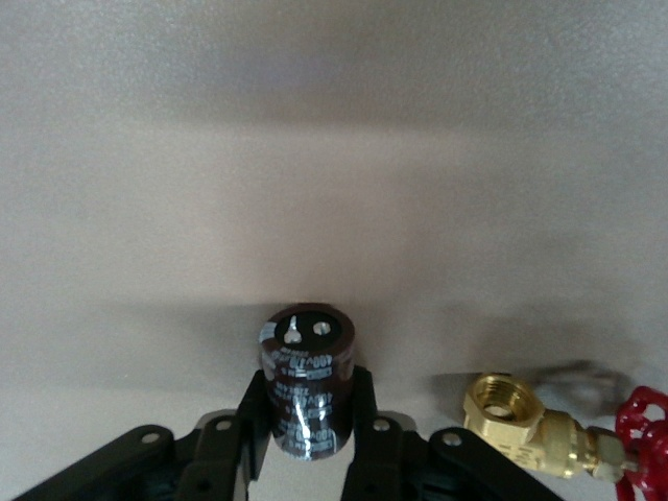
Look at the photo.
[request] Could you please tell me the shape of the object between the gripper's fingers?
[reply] It is a cylinder with a flat, round end.
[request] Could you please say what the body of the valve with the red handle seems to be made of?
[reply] Brass or a similar yellow metal
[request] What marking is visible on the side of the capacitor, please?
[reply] Pale printed letters and numbers
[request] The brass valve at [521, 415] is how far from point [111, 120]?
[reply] 0.163 m
